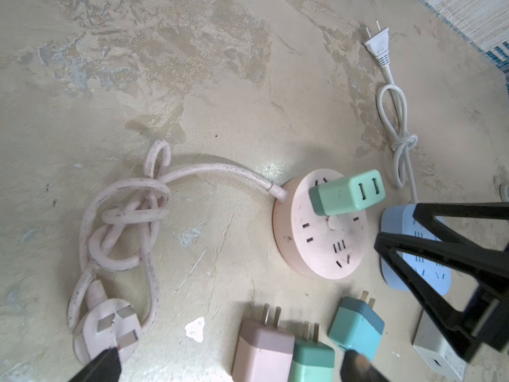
Query: Which arrow key, right or left, moves a cursor on this image from the white adapter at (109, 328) toward the pink charger at (263, 354)?
Result: right
Query: If a detector's box slid from the green charger at (311, 377) onto the white adapter by mistake, did it slide right or left?
Result: left
Query: If a tool sweeps the pink charger at (263, 354) rightward in the camera image, does the pink charger at (263, 354) get closer to the teal charger at (357, 326)?
Result: yes
Query: If the photo were flipped horizontally, which side would the teal charger at (357, 326) be on, left or right?
Result: left
Query: Measuring sideways from the green plug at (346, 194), which edge of the frame, right or left, could a ruler reach in the shortest distance?
Result: right
